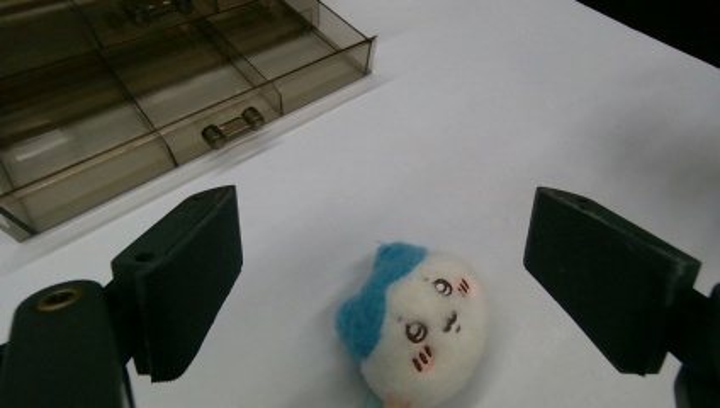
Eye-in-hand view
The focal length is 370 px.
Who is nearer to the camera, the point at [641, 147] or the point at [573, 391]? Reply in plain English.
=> Measured from the camera, the closer of the point at [641, 147] and the point at [573, 391] is the point at [573, 391].
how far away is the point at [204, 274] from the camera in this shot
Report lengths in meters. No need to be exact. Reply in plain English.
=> The point at [204, 274] sits 0.08 m from the camera.
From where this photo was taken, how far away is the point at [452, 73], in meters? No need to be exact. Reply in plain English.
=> The depth at the point at [452, 73] is 0.28 m.
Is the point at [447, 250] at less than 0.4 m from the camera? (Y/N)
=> Y
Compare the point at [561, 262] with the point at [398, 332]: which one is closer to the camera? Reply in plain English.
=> Of the point at [398, 332] and the point at [561, 262], the one nearer the lens is the point at [561, 262].
